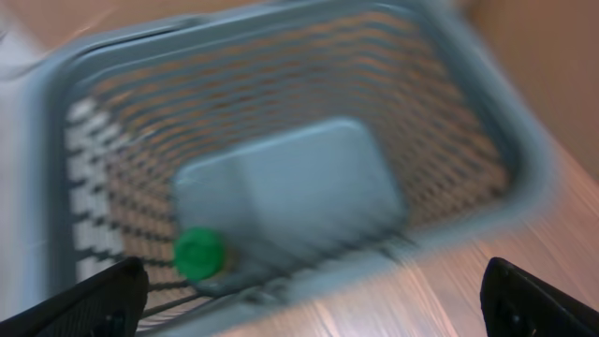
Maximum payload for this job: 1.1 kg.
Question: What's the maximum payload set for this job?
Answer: The maximum payload for this job is 1.1 kg.

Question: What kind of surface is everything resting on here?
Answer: A brown, wood-like surface

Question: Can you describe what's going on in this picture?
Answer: A blurry view looks down into a grey-blue basket with slotted sides, sitting on a brownish surface. A small, round green object lies inside it near one corner. Two dark gripper tips show at the bottom corners of the view.

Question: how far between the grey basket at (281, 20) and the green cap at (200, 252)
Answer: Roughly 29.6 cm.

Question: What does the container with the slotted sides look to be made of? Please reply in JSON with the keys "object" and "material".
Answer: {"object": "slotted container", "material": "plastic"}

